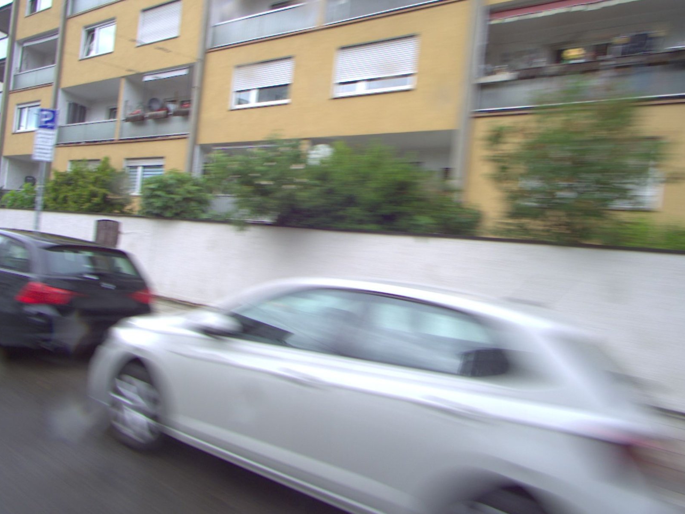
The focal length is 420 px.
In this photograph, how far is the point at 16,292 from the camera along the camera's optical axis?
4218 millimetres

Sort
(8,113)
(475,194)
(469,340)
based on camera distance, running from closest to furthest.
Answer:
1. (469,340)
2. (475,194)
3. (8,113)

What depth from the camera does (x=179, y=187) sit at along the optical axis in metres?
9.97

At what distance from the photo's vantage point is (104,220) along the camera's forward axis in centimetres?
1142

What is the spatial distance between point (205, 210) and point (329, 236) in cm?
395

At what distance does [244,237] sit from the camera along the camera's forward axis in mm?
8998

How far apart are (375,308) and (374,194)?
5350 millimetres

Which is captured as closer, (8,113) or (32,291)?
(32,291)

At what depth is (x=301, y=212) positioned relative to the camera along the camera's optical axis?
8420 millimetres

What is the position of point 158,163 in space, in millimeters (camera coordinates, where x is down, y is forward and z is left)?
(-3291, 15464, 6758)

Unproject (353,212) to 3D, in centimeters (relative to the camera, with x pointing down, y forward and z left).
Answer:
(-77, 777, -21)

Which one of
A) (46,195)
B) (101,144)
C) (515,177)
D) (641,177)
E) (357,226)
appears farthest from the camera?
(101,144)

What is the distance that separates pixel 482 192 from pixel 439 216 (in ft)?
6.99

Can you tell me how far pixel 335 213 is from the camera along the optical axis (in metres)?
8.09

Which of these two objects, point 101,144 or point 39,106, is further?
point 101,144

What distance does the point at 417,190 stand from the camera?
7543mm

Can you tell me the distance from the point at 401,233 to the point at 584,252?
2739 millimetres

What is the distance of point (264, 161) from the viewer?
7.67m

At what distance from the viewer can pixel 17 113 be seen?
20.8m

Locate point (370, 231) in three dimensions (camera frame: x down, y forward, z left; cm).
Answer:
(-44, 760, -49)

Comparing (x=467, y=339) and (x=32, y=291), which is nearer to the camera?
(x=467, y=339)

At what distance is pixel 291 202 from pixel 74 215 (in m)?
7.73

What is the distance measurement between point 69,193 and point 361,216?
32.7 feet
